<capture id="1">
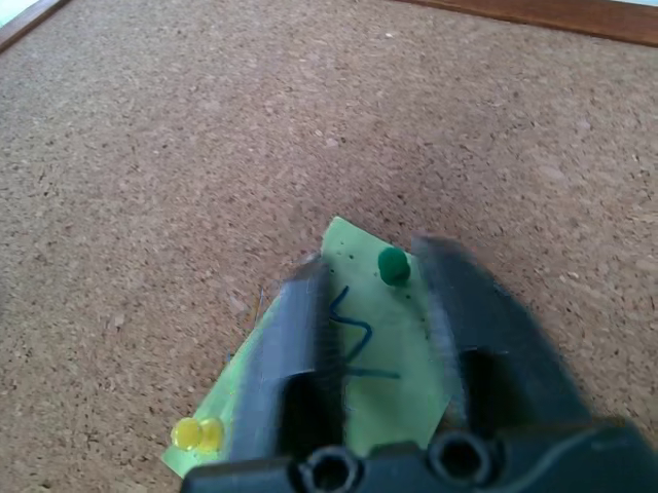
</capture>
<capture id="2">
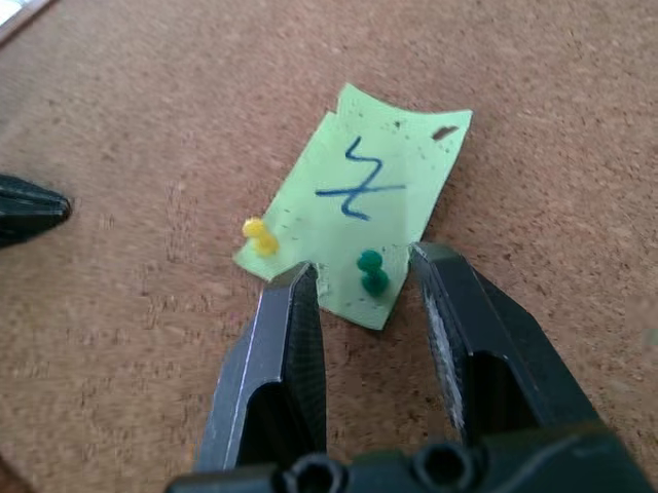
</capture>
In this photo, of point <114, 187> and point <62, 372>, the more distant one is point <114, 187>.
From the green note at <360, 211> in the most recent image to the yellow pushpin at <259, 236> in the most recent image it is 33mm.
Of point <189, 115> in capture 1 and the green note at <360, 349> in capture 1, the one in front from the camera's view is the green note at <360, 349> in capture 1.
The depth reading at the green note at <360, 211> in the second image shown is 130mm.
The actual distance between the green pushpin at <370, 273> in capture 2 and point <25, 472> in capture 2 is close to 110mm.
